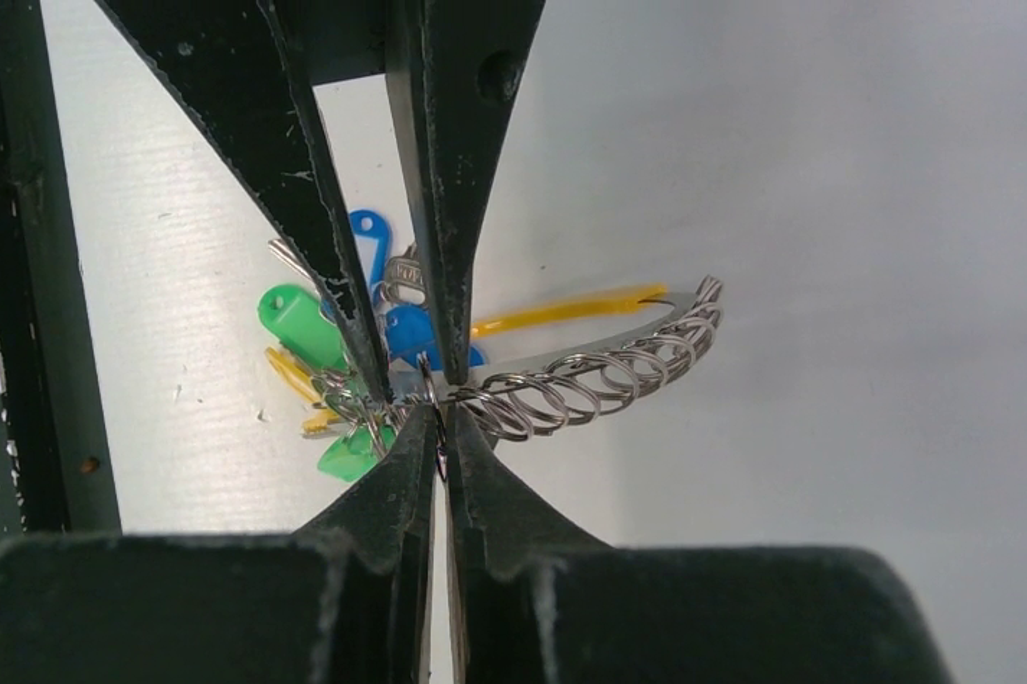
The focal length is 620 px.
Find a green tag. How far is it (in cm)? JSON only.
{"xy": [291, 317], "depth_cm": 26.3}
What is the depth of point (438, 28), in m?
0.09
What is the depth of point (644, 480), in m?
0.27
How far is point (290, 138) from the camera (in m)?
0.10
